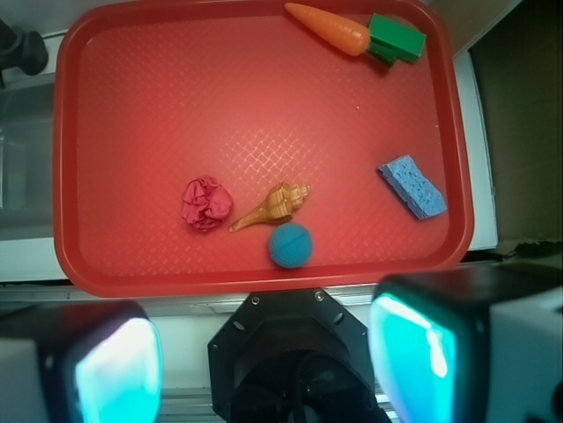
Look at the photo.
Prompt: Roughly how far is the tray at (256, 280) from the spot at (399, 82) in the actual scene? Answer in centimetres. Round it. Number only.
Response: 24

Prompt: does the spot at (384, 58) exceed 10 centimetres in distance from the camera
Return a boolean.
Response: True

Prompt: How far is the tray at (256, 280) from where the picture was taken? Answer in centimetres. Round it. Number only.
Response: 26

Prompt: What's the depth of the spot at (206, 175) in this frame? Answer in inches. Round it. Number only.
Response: 11

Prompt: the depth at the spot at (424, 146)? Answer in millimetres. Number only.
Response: 285

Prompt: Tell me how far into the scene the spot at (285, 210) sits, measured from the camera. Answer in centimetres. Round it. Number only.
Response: 26

